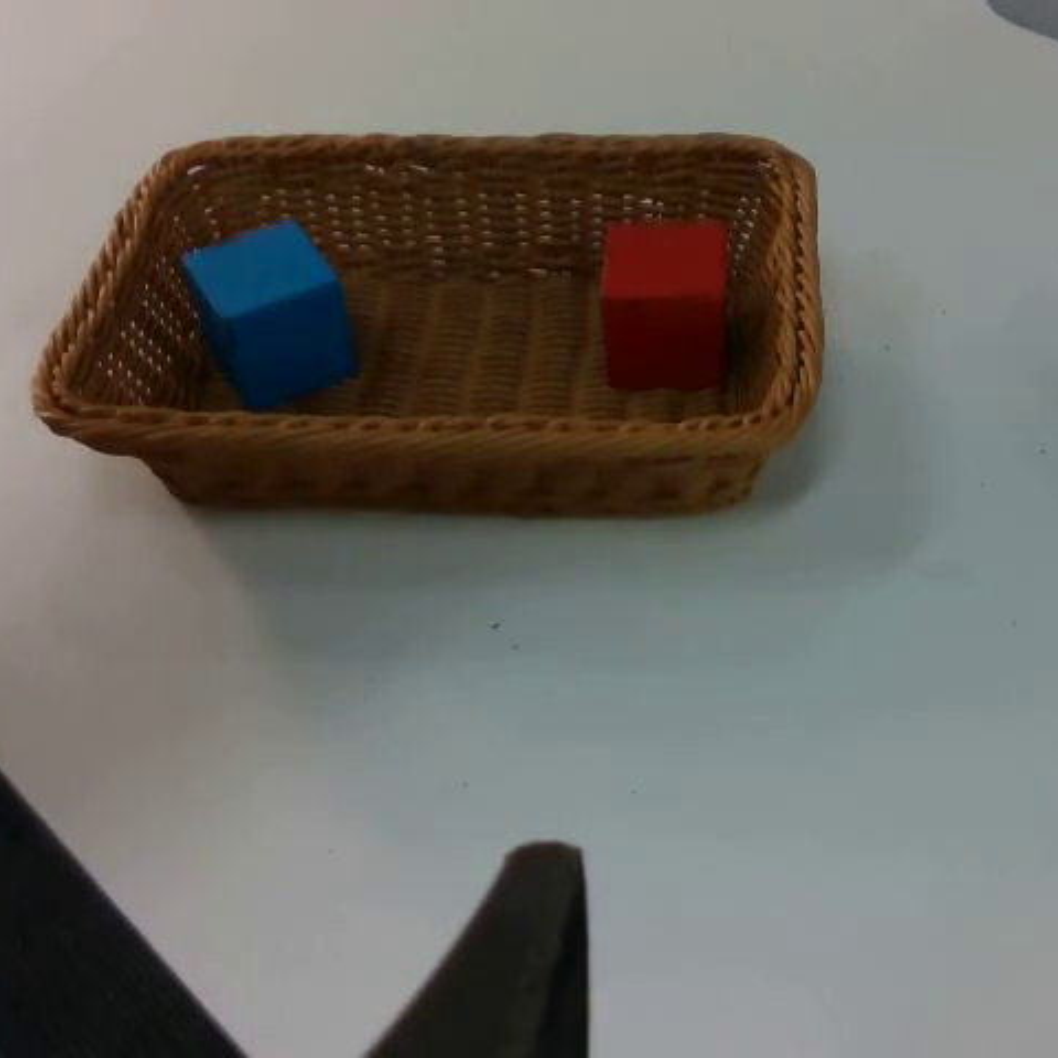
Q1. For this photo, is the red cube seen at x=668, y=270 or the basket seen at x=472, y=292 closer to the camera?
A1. the red cube

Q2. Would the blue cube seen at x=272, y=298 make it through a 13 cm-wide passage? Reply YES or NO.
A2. YES

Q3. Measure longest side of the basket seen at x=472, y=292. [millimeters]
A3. about 294 mm

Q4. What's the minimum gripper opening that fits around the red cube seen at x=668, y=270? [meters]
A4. about 0.048 m

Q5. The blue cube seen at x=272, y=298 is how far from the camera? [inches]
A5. about 21.1 in

